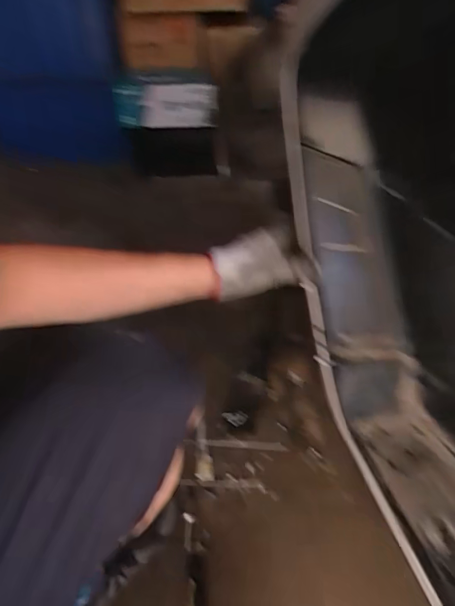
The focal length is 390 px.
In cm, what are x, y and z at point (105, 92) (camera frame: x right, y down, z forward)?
(-43.2, -74.4, 139.4)

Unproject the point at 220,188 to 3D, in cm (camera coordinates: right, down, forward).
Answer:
(-2.6, -41.3, 142.7)

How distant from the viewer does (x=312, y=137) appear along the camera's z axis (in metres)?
0.458

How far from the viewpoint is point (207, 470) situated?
2.360ft

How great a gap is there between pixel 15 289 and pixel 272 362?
577 mm

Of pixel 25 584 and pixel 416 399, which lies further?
pixel 416 399

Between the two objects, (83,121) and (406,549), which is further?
(83,121)

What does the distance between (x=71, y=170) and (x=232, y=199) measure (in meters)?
0.759

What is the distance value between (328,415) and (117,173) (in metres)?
1.279

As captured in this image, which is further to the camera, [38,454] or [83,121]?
[83,121]

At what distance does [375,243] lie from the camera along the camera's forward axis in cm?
45.9

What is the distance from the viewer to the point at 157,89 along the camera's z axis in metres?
1.242

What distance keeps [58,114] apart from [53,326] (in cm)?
139.5

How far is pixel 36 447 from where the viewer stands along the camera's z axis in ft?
1.158

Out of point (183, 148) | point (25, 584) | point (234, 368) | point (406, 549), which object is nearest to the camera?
point (25, 584)

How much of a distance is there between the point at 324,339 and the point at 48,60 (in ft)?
4.779

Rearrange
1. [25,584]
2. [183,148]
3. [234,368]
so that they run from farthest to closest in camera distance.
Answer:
[183,148] → [234,368] → [25,584]

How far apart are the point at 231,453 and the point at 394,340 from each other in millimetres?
412

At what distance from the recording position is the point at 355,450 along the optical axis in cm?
44.0

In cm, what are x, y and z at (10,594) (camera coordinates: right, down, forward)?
(-17.5, 23.6, 31.9)

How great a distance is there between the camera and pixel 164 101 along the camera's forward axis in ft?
4.173

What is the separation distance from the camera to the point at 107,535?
0.348 metres

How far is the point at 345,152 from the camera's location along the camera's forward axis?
46.1cm
